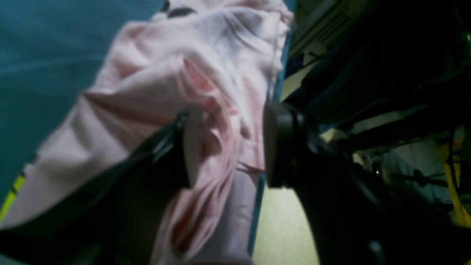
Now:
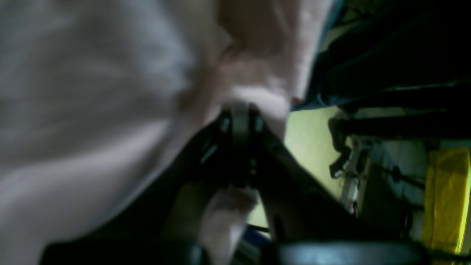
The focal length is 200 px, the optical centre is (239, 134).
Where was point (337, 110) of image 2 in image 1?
[334, 131]
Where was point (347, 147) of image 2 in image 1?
[357, 164]
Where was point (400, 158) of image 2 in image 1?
[417, 161]
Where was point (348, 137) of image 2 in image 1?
[354, 154]
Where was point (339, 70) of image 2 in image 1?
[317, 102]
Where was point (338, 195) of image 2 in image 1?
hidden
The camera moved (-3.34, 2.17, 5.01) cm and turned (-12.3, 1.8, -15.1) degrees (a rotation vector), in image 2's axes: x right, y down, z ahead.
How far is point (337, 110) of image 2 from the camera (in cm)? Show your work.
In image 1: (334, 131)
Lens distortion: small
With the camera's turn undone = (334, 131) rotated by (12.3, -1.8, 15.1) degrees = (331, 113)
Parallax in x = 331 − 337 = -6 px, too small to triangulate
Depth ≈ 173.4 cm
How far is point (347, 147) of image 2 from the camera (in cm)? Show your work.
In image 1: (357, 164)
Lens distortion: small
With the camera's turn undone = (357, 164) rotated by (12.3, -1.8, 15.1) degrees = (340, 149)
Parallax in x = 340 − 347 = -7 px, too small to triangulate
Depth ≈ 174.5 cm
